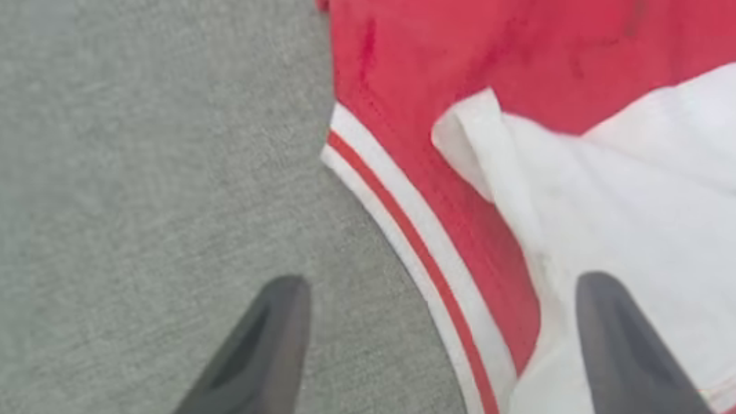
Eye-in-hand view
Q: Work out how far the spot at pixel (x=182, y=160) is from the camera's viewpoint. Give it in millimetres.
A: The camera is 211 millimetres from the spot at pixel (x=182, y=160).
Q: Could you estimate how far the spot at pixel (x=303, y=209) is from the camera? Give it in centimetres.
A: It's roughly 20.3 centimetres from the lens.
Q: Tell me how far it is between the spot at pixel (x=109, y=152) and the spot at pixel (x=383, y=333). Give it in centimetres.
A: Straight line: 9.8 centimetres.
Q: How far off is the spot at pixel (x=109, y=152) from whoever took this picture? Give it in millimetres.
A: Estimated at 214 millimetres.
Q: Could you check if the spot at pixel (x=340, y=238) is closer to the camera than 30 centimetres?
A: yes
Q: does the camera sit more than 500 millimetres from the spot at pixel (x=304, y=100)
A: no
